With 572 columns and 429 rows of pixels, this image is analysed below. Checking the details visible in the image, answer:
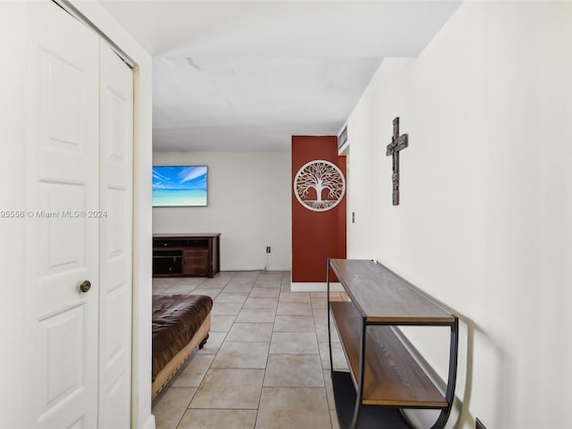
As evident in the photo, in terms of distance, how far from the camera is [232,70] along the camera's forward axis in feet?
8.50

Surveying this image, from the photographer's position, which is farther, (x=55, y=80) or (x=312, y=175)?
(x=312, y=175)

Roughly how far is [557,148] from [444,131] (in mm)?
607

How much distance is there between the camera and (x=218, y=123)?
4130mm

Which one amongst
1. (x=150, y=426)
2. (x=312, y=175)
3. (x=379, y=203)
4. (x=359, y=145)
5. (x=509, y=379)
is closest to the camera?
(x=509, y=379)

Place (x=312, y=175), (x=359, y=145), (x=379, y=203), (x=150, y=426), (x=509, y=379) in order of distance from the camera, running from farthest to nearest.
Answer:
(x=312, y=175) → (x=359, y=145) → (x=379, y=203) → (x=150, y=426) → (x=509, y=379)

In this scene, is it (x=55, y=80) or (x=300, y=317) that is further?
(x=300, y=317)

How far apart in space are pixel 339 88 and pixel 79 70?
2.19 meters

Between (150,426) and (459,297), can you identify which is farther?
(150,426)

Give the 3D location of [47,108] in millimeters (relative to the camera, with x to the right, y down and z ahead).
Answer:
(-751, -336, 1034)

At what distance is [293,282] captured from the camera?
15.2 feet

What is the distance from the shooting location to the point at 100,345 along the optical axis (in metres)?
1.30

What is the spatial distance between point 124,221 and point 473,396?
1.60m

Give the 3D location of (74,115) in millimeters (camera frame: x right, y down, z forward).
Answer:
(-738, -347, 1139)

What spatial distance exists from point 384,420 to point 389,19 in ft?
6.34

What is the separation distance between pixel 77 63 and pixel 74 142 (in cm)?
28

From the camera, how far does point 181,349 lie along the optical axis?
2.25m

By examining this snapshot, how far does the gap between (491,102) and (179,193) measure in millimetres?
5883

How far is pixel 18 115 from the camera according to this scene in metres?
0.94

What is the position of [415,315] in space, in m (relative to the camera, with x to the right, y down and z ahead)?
(0.47, 0.37, 1.13)

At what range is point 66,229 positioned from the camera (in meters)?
1.13

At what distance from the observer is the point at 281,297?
4335 millimetres

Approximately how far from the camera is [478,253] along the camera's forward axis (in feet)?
3.55
